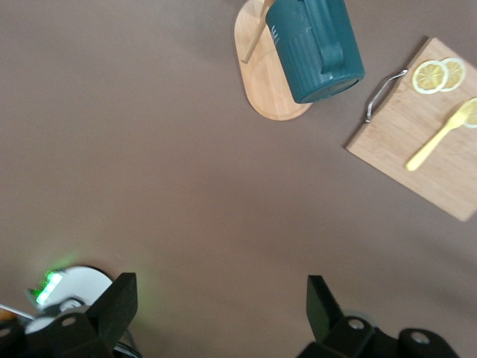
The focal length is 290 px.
> to reach the handle @ 323,27 the gripper should move how much each direction in its frame
[inches]
Right by 3.3 in, up by 7.5 in, forward by 4.3 in.
